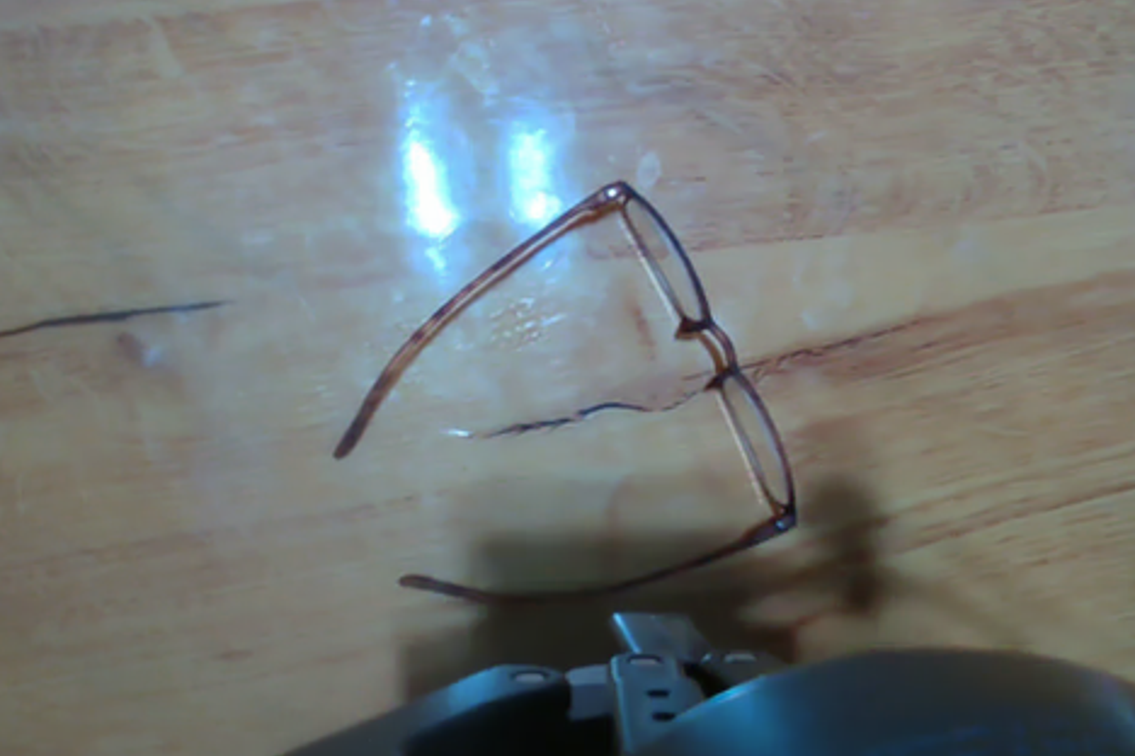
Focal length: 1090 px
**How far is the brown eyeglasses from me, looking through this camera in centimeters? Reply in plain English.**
Roughly 39.3 cm from the viewpoint.

